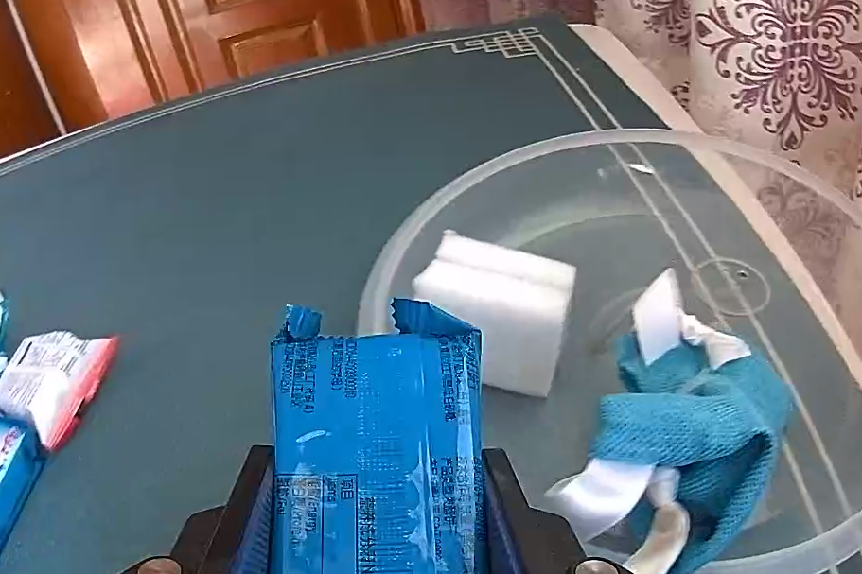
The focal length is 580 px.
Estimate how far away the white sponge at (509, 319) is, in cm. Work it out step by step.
True size ≈ 5.1 cm
Edge pixels: (413, 292), (563, 334)
Size in pixels = √((563 - 413)² + (334 - 292)²) = 156 px
Depth = focal length · true size / size in pixels = 580 · 5.1 / 156 = 19.0 cm
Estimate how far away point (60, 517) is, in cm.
21.3
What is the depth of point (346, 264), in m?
0.294
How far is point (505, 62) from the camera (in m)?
0.444
